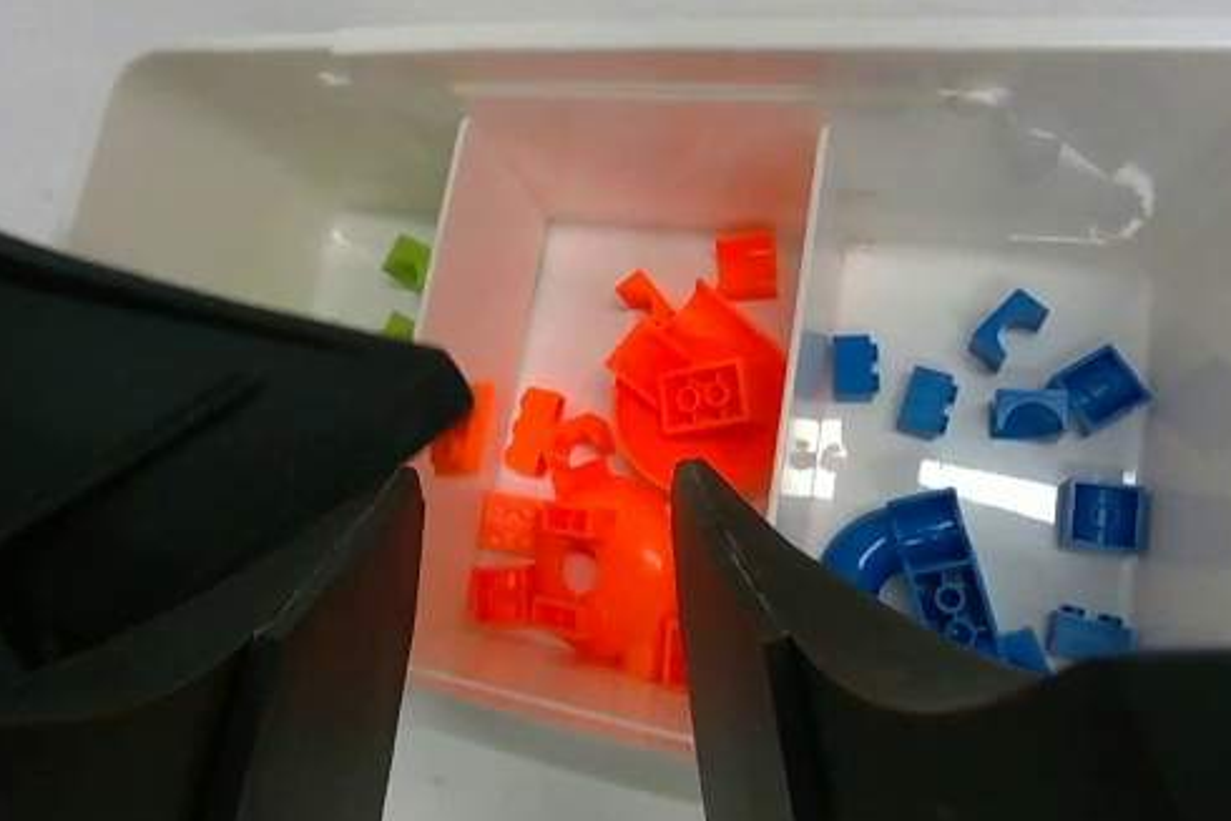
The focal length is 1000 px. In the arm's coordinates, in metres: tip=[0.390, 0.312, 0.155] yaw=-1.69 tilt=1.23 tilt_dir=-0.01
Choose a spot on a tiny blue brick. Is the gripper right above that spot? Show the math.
Tiny blue brick: pixel (1023, 413)
Going straight down, the gripper lands at: (709, 574)
Error right in the picture ≈ 0.079 m
Error up in the picture ≈ 0.032 m
Picture right, in the arm's axes = (cos(yaw), sin(yaw)) = (cos(-1.69), sin(-1.69)) = (-0.119, -0.993)
Picture up, in the arm's axes = (-sin(yaw), cos(yaw)) = (0.993, -0.119)
Move = error right × picture right + error up × picture up = 0.079 × (-0.119, -0.993) + 0.032 × (0.993, -0.119) = (0.022, -0.082) m
Goal = tip + move = (0.390, 0.312) + (0.022, -0.082) = (0.412, 0.230) m
Length of the move = √(0.022² + (-0.082)²) = 0.085 m
Lined up (within 0.02 m)? 0.085 ≥ 0.02, so no
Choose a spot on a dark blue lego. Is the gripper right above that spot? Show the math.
Dark blue lego: pixel (1096, 513)
Going straight down, the gripper lands at: (709, 574)
Error right in the picture ≈ 0.092 m
Error up in the picture ≈ 0.008 m
Picture right, in the arm's axes = (cos(yaw), sin(yaw)) = (cos(-1.69), sin(-1.69)) = (-0.119, -0.993)
Picture up, in the arm's axes = (-sin(yaw), cos(yaw)) = (0.993, -0.119)
Move = error right × picture right + error up × picture up = 0.092 × (-0.119, -0.993) + 0.008 × (0.993, -0.119) = (-0.003, -0.092) m
Goal = tip + move = (0.390, 0.312) + (-0.003, -0.092) = (0.387, 0.220) m
Length of the move = √((-0.003)² + (-0.092)²) = 0.092 m
Lined up (within 0.02 m)? 0.092 ≥ 0.02, so no
